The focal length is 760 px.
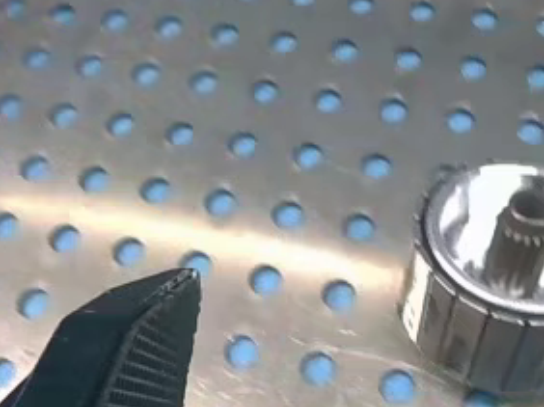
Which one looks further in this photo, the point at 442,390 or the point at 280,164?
the point at 280,164

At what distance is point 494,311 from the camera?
126mm

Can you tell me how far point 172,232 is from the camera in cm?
17.7

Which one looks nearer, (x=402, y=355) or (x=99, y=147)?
(x=402, y=355)

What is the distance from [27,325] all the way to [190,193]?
1.80 inches

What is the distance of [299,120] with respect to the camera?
0.620 ft

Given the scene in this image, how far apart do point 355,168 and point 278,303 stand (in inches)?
1.50

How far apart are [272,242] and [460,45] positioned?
0.239 ft

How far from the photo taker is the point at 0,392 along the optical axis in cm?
16.2

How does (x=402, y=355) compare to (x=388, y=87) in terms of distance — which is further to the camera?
(x=388, y=87)

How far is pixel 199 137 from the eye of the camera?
0.19 metres

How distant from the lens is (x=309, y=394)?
15.2cm

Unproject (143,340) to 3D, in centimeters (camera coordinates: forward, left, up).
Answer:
(8.2, 1.3, -1.4)

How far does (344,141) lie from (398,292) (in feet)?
0.14

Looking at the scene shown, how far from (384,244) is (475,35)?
0.217ft

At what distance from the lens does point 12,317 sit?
0.17 meters

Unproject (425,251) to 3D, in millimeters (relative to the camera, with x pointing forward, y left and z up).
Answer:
(137, -28, -9)

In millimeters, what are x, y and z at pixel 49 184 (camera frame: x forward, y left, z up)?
(188, 53, 5)

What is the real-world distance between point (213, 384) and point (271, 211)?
0.04m

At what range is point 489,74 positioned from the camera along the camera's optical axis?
0.19m

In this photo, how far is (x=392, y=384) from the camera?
15.0 centimetres
